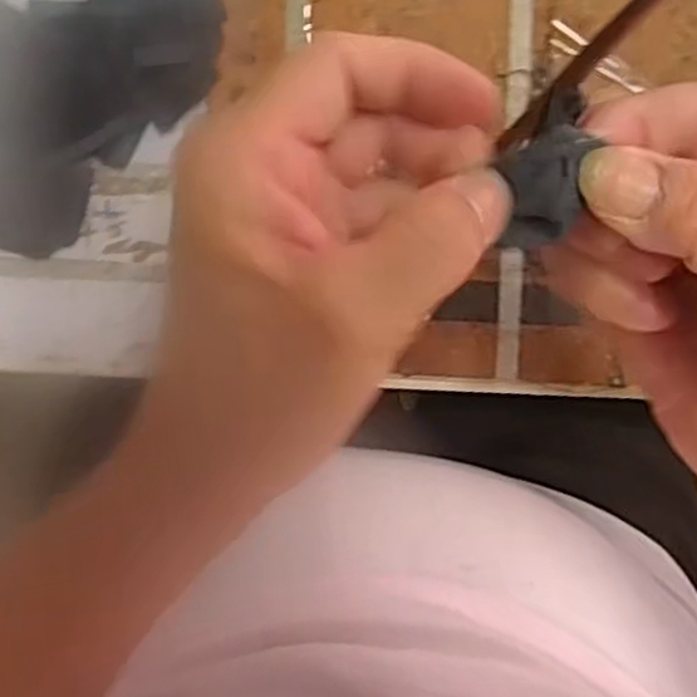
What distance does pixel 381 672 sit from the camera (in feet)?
0.944

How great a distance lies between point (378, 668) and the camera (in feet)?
0.948

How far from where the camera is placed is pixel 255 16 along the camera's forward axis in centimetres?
35.8

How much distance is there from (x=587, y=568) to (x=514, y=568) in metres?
0.037

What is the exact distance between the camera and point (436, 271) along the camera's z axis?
16.9 centimetres

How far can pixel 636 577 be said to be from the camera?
38.7 centimetres

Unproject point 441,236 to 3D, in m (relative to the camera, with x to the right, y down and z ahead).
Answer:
(0.018, -0.023, 0.168)

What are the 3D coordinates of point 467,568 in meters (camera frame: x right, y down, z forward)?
(0.046, 0.085, 0.356)

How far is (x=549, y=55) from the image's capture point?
1.188 ft

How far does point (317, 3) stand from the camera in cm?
35.8

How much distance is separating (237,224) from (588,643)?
23.9 cm

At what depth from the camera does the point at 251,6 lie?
0.357 metres

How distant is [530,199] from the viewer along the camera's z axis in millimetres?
186

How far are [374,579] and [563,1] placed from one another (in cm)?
26.1

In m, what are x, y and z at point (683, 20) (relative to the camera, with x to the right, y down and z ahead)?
(0.149, -0.147, 0.364)
